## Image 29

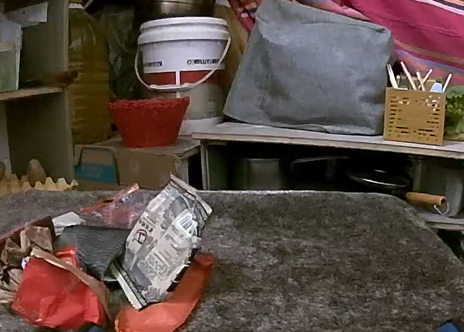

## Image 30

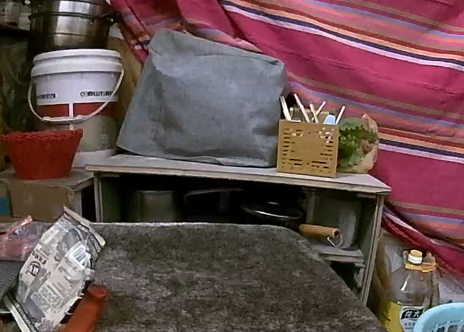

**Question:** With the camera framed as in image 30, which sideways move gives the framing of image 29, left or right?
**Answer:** Left

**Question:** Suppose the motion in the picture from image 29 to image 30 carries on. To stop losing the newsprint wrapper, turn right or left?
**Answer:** Left

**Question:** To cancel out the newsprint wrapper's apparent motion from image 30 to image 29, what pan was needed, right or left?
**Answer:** Right

